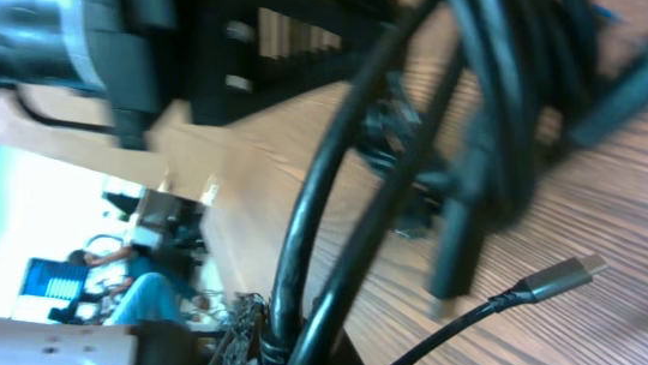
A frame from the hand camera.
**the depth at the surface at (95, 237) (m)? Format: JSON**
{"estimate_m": 3.339}

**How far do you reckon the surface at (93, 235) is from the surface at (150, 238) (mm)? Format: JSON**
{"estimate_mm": 497}

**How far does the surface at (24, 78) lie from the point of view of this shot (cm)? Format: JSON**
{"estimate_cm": 15.3}

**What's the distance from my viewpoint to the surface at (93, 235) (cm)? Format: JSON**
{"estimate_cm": 333.4}

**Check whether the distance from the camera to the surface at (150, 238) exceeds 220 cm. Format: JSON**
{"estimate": true}

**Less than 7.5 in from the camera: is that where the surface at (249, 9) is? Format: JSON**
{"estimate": true}

